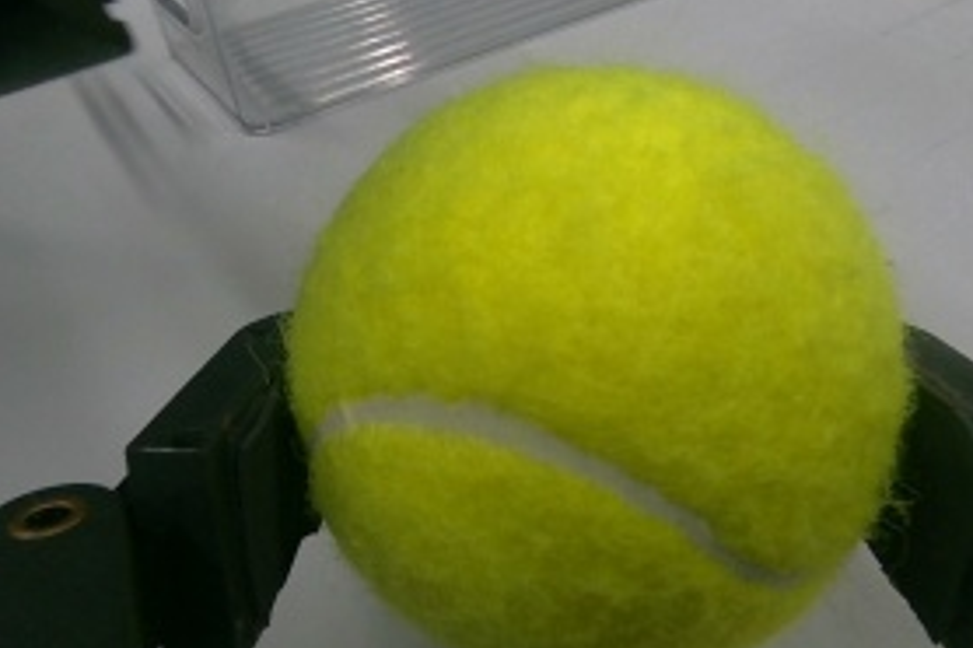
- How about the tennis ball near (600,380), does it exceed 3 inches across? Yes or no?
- No.
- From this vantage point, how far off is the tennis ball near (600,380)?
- Roughly 1.9 inches.
